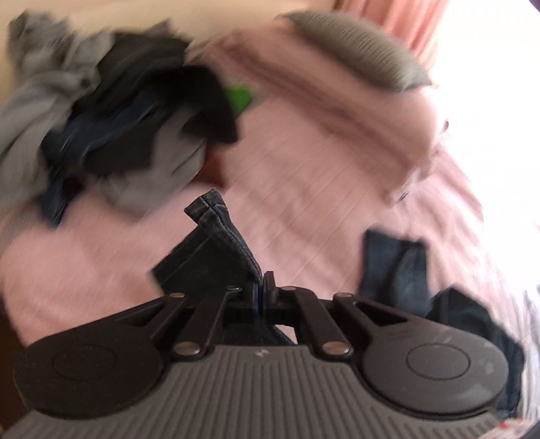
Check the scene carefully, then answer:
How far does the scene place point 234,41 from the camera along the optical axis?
61.1 centimetres

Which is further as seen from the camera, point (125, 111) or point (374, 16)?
point (374, 16)

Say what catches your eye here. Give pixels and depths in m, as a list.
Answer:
- pink bedspread [304,209]: 0.452 m
- jeans [395,267]: 0.426 m
- grey pillow [358,50]: 0.488 m

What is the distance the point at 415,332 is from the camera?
6.3cm

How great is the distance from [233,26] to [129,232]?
83.7 centimetres

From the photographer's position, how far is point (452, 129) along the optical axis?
0.921 m

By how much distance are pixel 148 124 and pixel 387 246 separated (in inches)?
18.44

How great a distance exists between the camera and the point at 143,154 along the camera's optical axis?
33.8cm

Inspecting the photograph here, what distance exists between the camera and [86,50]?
0.305 metres

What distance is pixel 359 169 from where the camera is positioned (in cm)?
55.1

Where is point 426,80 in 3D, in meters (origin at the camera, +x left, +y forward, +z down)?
(-0.467, 0.564, -0.414)

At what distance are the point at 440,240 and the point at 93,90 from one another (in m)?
0.782

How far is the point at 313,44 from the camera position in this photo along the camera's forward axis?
0.567 metres

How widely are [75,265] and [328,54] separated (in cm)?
72.2

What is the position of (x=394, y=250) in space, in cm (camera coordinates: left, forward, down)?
(-24.2, 44.7, 5.9)

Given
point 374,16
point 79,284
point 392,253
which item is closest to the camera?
point 79,284

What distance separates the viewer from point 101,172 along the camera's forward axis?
1.011 feet

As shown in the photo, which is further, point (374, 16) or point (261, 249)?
point (374, 16)
